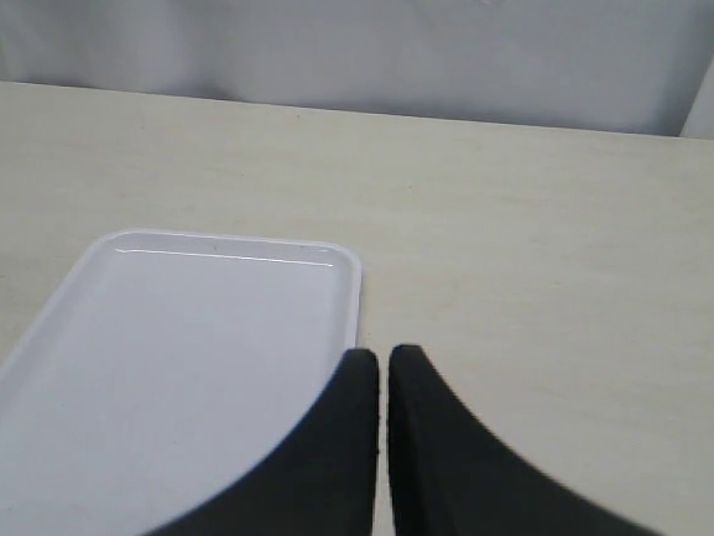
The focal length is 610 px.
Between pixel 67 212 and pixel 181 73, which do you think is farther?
pixel 181 73

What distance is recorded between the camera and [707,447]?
34.8cm

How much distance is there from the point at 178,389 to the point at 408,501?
0.983 feet

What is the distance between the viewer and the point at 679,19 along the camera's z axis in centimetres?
63.6

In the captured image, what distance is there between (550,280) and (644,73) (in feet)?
1.16

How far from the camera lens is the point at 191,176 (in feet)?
1.87

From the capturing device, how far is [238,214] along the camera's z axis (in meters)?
0.52

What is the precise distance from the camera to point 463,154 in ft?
2.09

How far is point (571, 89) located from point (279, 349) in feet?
1.63

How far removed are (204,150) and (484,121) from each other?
13.26 inches

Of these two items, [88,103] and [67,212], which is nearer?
[67,212]

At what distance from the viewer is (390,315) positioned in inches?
16.67

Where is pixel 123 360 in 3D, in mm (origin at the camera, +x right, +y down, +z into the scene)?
(-144, 57, 381)

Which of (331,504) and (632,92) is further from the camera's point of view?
(632,92)

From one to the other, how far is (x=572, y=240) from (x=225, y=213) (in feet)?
0.96

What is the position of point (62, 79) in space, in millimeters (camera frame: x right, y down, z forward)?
(-359, -230, 747)

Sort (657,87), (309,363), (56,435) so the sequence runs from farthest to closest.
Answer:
1. (657,87)
2. (309,363)
3. (56,435)

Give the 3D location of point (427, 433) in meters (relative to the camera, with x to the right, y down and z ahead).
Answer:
(0.010, 0.022, 0.083)

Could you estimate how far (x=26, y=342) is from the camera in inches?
14.75

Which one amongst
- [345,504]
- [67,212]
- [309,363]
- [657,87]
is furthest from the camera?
[657,87]

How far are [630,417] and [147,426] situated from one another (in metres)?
0.28

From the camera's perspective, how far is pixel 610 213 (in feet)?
1.80

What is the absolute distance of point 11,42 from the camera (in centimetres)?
72.2
